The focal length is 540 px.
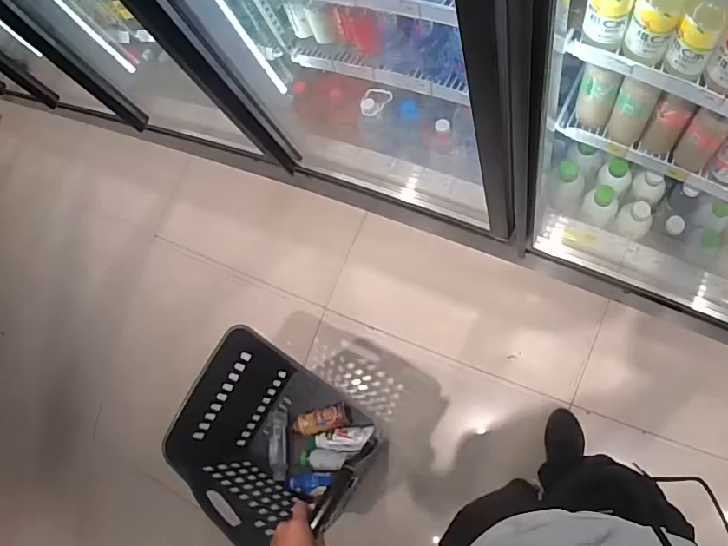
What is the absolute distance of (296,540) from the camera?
0.69 metres

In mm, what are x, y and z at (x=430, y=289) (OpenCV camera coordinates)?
(206, 52, 1644)

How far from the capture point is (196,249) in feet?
6.62

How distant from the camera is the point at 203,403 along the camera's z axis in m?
1.28

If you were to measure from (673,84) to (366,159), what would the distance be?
80.0 centimetres

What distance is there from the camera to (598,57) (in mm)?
721

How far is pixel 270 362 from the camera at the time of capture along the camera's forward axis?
4.778ft

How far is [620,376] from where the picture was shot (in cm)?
141.4

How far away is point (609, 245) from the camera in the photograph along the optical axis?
1.23 m

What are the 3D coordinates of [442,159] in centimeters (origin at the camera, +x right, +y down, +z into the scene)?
(17.8, -26.8, 123.9)

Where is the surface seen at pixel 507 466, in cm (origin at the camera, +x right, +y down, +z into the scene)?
(38.6, 54.4, 139.1)

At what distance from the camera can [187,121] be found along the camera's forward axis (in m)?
1.71

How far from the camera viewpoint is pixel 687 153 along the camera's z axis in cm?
87.1
